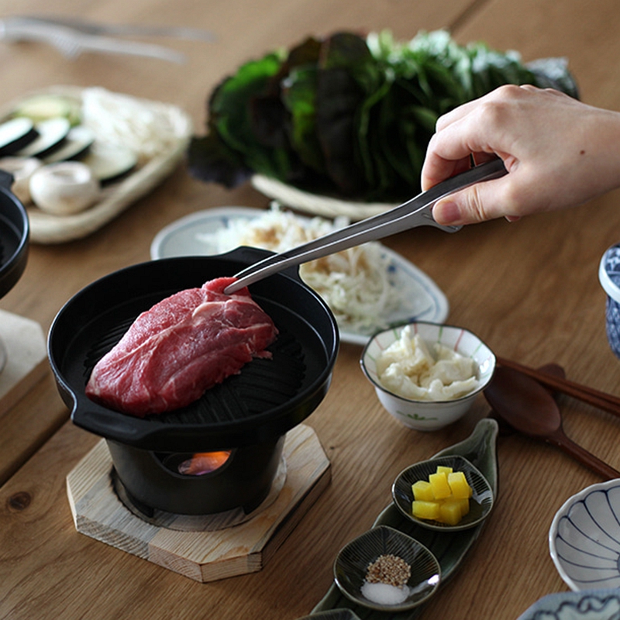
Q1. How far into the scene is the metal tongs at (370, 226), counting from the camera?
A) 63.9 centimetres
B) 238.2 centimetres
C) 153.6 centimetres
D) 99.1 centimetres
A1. A)

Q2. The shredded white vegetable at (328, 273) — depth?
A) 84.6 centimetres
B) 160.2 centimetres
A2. A)

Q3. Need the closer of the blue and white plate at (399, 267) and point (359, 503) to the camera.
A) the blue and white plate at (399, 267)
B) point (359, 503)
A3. B)

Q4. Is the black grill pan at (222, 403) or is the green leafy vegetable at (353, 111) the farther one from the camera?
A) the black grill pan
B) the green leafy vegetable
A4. B)

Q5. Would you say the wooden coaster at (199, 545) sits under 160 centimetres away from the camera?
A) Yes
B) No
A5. A)

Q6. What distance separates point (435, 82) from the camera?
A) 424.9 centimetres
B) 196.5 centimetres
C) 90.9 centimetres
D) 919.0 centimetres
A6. C)

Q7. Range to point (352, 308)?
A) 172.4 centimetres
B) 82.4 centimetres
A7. B)

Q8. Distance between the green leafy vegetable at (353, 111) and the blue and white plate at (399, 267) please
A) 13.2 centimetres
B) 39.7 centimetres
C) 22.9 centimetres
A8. A)

